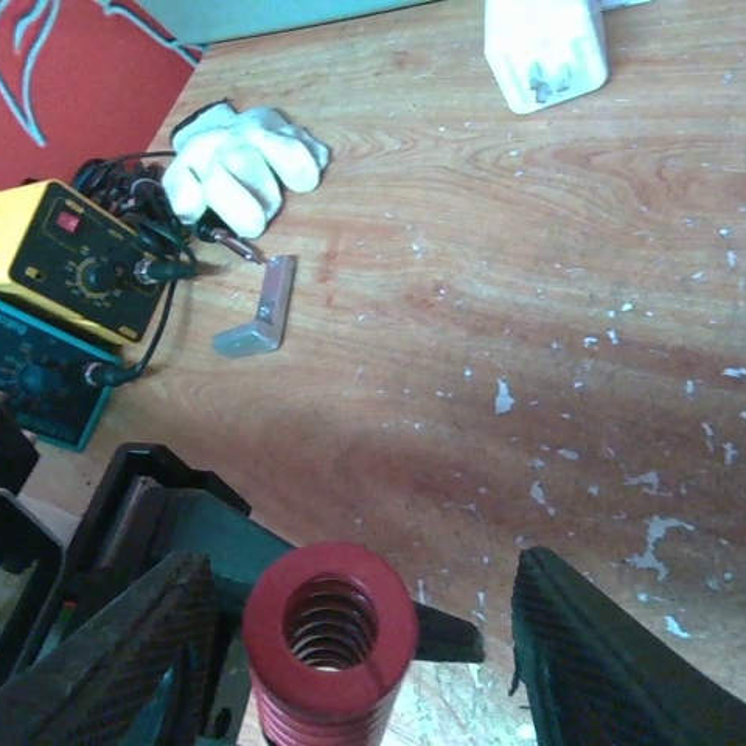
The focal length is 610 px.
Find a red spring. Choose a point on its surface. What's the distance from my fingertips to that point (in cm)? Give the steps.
Where the fingertips would meet: at (364, 578), depth ~ 9.6 cm
Red spring: at (330, 625), depth ~ 11.4 cm
Ahead = object depth - fingertip depth = 11.4 - 9.6 = 1.8 cm
Right of the fingertips ~ -0.6 cm
Down from the fingertips ~ 1.6 cm
Total distance = sqrt(ahead**2 + right**2 + down**2) = sqrt(1.8**2 + (-0.6)**2 + 1.6**2) = 2.5 cm
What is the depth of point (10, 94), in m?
0.57
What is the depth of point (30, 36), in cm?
57.4
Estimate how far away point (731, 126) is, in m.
0.30
